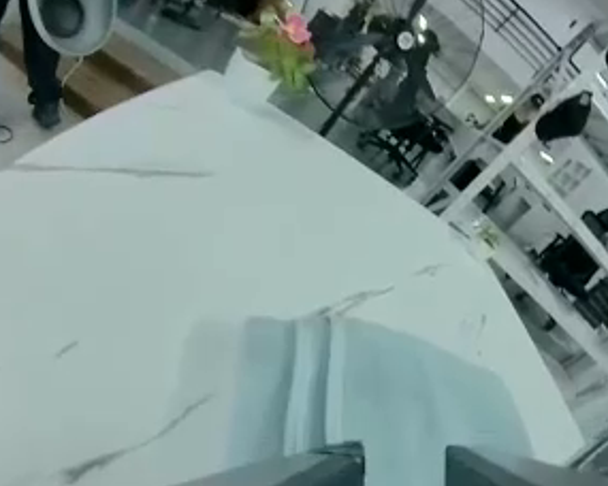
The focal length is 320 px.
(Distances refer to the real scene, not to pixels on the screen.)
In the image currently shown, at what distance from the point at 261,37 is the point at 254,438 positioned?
492 mm

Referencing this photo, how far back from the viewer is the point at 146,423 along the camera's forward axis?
13.3cm

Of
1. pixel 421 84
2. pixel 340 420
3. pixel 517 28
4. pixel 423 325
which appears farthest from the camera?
pixel 517 28

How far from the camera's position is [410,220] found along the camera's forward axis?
0.56 meters

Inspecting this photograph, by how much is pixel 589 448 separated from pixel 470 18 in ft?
5.03

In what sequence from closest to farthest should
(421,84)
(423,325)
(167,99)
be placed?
1. (423,325)
2. (167,99)
3. (421,84)

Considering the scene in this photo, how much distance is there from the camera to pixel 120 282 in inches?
7.28

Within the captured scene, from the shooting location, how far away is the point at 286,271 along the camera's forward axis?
0.883 feet

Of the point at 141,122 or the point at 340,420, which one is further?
the point at 141,122

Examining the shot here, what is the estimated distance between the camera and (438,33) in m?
1.15

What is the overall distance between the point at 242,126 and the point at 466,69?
1262 mm

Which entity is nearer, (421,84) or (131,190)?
(131,190)

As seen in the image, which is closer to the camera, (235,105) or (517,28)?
(235,105)

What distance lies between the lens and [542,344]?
6.648 ft

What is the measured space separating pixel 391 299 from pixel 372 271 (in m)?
0.04

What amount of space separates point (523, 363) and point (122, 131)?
57.1cm

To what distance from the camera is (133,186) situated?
0.25 metres

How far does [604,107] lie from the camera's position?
0.89m

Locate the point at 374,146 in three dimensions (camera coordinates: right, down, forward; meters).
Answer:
(0.599, -0.887, 2.850)

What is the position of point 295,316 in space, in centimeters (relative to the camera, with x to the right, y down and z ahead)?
(-0.7, 5.3, 23.3)

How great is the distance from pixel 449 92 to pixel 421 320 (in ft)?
4.45

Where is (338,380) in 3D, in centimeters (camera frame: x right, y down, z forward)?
(1.9, 8.9, 19.7)

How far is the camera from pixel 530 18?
14.773 feet
